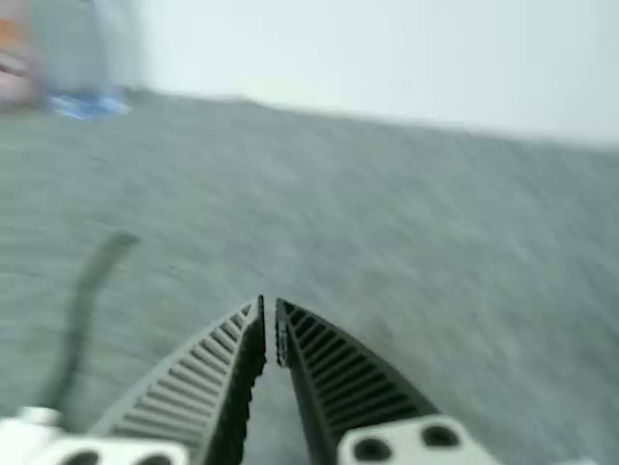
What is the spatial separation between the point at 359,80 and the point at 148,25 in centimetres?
20.6

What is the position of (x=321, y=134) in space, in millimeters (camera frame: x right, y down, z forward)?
(14, -98, 435)

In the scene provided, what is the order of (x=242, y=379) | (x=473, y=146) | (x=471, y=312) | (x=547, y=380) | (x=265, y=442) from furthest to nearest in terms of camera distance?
1. (x=473, y=146)
2. (x=471, y=312)
3. (x=547, y=380)
4. (x=265, y=442)
5. (x=242, y=379)

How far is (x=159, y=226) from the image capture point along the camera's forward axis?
328 mm

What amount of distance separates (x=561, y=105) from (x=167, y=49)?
386mm

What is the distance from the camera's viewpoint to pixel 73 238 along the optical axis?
0.313m

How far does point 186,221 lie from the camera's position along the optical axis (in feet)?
1.094

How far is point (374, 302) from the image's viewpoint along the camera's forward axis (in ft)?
0.970

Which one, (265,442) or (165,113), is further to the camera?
(165,113)

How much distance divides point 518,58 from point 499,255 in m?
0.191

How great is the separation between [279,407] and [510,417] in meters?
0.132

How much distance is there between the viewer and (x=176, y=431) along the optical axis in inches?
3.09

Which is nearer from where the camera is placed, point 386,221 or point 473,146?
point 386,221

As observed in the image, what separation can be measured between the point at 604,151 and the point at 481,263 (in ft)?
0.808

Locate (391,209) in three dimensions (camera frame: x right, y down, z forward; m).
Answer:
(0.070, -0.019, 0.365)

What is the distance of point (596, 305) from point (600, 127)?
0.219m

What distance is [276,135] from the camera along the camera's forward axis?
1.397 ft

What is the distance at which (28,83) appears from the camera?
0.387 meters

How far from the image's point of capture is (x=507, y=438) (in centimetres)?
24.1

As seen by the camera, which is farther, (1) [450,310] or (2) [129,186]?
(2) [129,186]

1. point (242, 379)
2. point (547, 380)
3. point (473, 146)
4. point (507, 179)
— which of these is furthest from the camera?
point (473, 146)

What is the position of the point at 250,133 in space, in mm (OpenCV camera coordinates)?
(-55, -97, 424)

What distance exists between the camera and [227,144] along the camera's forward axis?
1.334 ft
